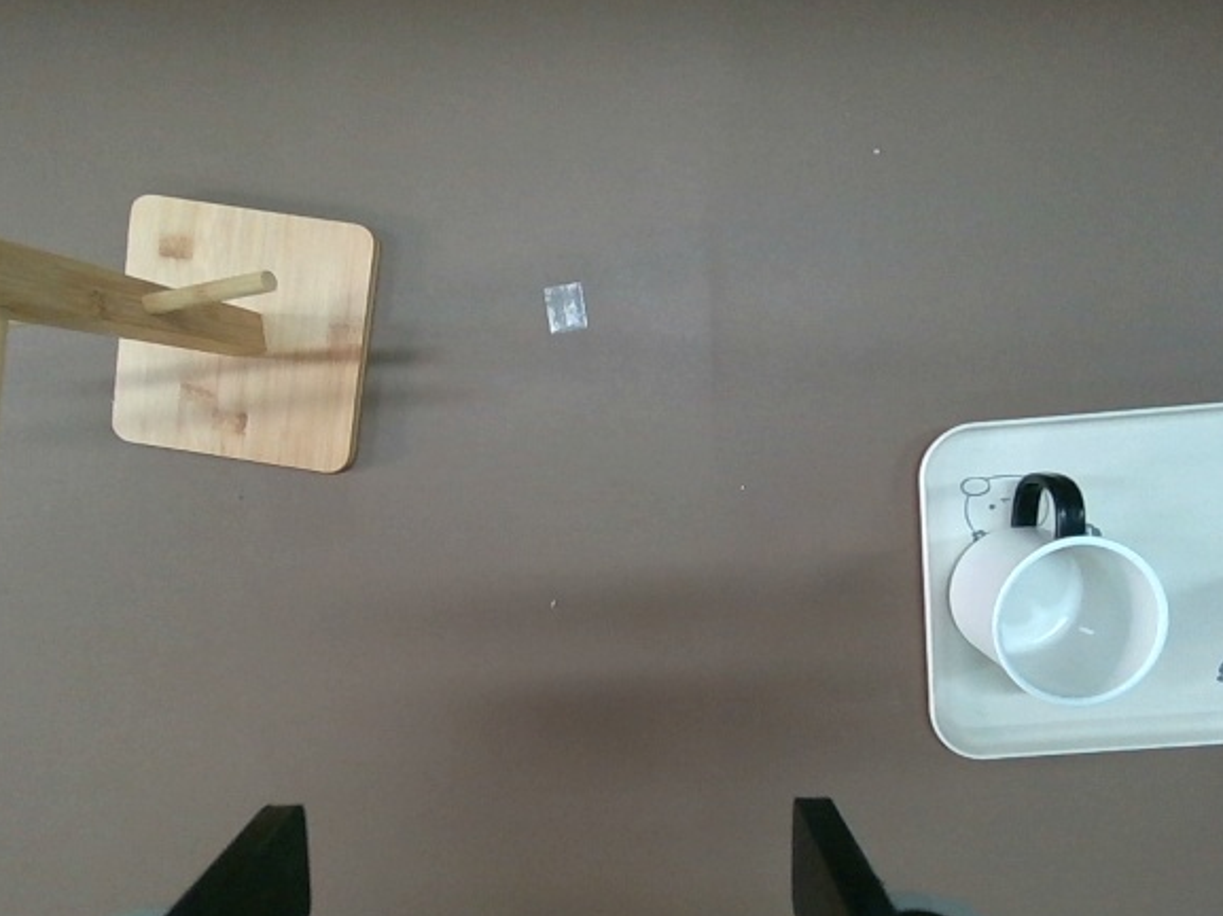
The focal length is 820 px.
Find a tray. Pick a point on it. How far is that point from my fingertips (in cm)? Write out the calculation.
Where the fingertips would meet: pixel (554, 820), depth ≈ 16.4 cm
Tray: pixel (1177, 480), depth ≈ 51.9 cm
Ahead = object depth − fingertip depth = 51.9 − 16.4 = 35.5 cm
Right of the fingertips ≈ 37.5 cm
Down from the fingertips ≈ -8.1 cm
Total distance = √(ahead² + right² + down²) = √(35.5² + 37.5² + (-8.1)²) = 52.3 cm
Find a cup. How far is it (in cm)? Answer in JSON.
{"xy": [1058, 605], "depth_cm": 53.0}
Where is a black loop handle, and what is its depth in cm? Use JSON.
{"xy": [1069, 505], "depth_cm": 46.0}
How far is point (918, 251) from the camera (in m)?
0.515
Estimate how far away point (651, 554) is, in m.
0.541
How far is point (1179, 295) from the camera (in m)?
0.510
